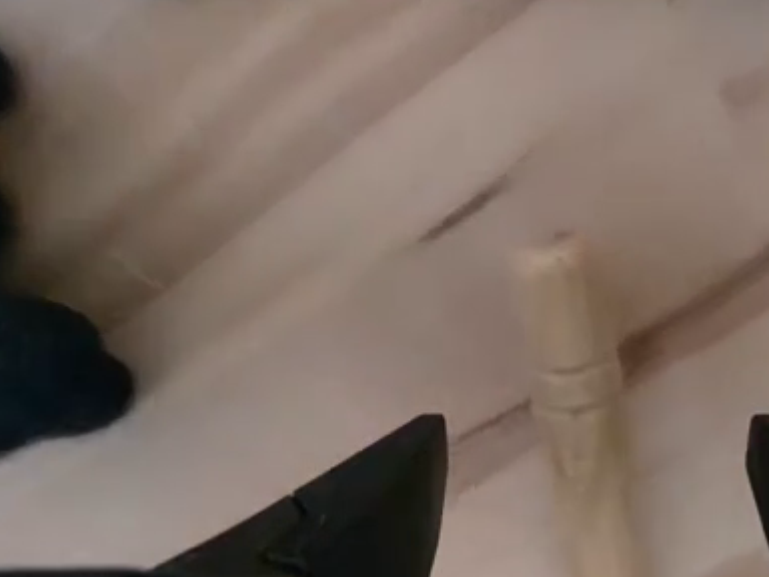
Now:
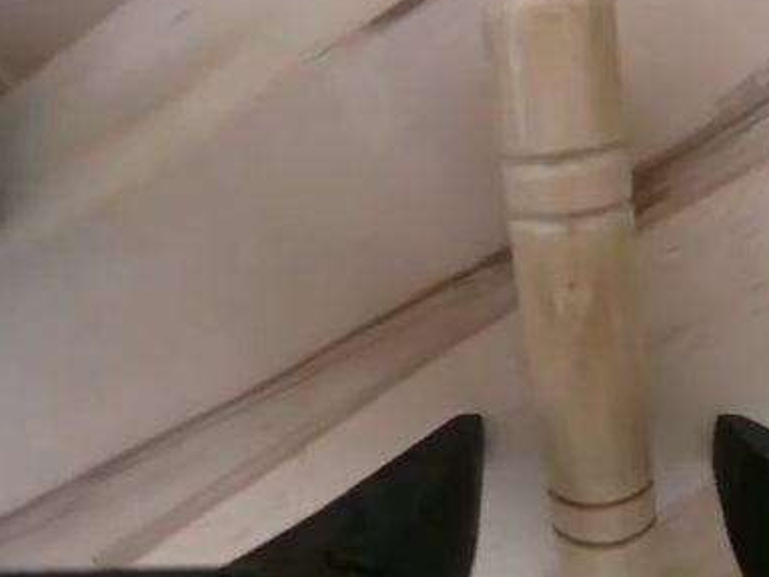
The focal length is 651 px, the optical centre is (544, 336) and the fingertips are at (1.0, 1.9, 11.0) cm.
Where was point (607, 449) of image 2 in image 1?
[611, 566]
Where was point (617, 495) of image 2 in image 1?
out of view
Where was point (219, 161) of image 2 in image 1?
[315, 339]
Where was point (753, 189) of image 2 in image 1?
[730, 347]
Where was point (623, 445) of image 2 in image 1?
[624, 564]
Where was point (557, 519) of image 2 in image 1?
out of view
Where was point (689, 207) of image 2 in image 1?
[680, 361]
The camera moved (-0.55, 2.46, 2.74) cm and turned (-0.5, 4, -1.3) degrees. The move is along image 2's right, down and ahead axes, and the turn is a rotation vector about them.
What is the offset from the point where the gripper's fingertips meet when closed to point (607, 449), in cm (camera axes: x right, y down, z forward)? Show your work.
Same point in image 1: (611, 566)
Lens distortion: small
With the camera's turn undone = (611, 566) rotated by (0.5, -4, 1.3) degrees = (560, 560)
Parallax in y = 560 - 449 = 111 px
Pixels from centre = 560 - 336 = 224 px
Depth = (focal length · move down - pixels from centre · move ahead) / parallax = (651 · 2.46 - 224 · 2.74) / 111 = (1601.46 - 613.76) / 111 = 987.7 / 111 = 8.9 cm
Right of the camera = (x - centre x) · depth / focal length = (607 - 544) · 8.9 / 651 = 0.9 cm
Down from the camera = (y - centre y) · depth / focal length = (449 - 336) · 8.9 / 651 = 1.5 cm
From the fingertips = (right, down, depth) - fingertips = (0.9, 1.5, 8.9) - (1.0, 1.9, 11.0) = (-0.1, -0.4, -2.1) cm
Would the fingertips close on that exact spot? maybe
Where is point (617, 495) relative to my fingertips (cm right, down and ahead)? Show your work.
Same point in image 1: out of view, so can't triangulate
Depth by eye ≈ 9.5 cm
Right of the camera = (x - centre x) · depth / focal length = (617 - 544) · 9.5 / 651 = 1.1 cm
Down from the camera = (y - centre y) · depth / focal length = (495 - 336) · 9.5 / 651 = 2.3 cm
From the fingertips = (right, down, depth) - fingertips = (1.1, 2.3, 9.5) - (1.0, 1.9, 11.0) = (0.1, 0.4, -1.5) cm
Would the fingertips close on that exact spot? yes
